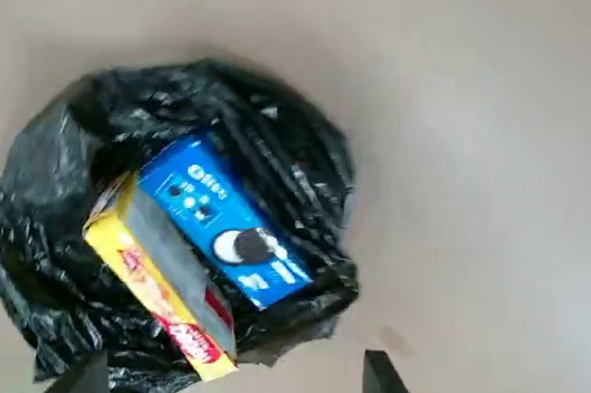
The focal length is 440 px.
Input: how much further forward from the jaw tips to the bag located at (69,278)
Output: 29.4 cm
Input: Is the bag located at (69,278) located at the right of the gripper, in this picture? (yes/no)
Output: No
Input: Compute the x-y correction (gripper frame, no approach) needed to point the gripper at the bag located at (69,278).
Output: Left 20.0 cm, down 5.4 cm
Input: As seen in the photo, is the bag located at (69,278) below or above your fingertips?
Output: Above
